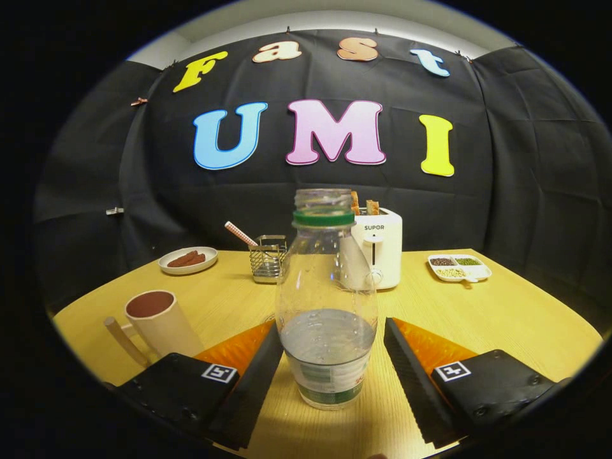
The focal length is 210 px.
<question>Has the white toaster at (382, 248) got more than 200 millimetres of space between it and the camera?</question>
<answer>yes</answer>
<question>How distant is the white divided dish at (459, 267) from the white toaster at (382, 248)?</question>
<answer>They're about 245 millimetres apart.</answer>
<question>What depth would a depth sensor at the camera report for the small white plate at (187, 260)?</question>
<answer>That's 594 millimetres.</answer>
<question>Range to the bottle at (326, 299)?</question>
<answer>That's 103 millimetres.</answer>
